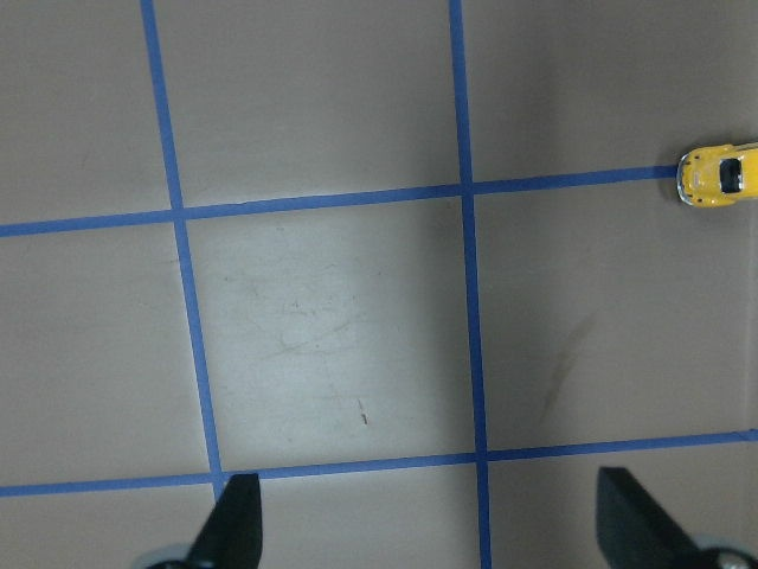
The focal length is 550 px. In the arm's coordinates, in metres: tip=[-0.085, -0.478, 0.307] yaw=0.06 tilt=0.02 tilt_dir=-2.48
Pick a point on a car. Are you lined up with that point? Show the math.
Car: at (717, 177)
Where the gripper would land: (406, 306)
Offset right in the picture ≈ 0.242 m
Offset up in the picture ≈ 0.102 m
Picture right, in the arm's axes = (cos(yaw), sin(yaw)) = (cos(0.06), sin(0.06)) = (0.998, 0.060)
Picture up, in the arm's axes = (-sin(yaw), cos(yaw)) = (-0.060, 0.998)
Move = offset right × picture right + offset up × picture up = 0.242 × (0.998, 0.060) + 0.102 × (-0.060, 0.998) = (0.235, 0.116) m
Target = tip + move = (-0.085, -0.478) + (0.235, 0.116) = (0.150, -0.362) m
Distance to move = √(0.235² + 0.116²) = 0.262 m
Lined up (within 0.02 m)? 0.262 ≥ 0.02, so no
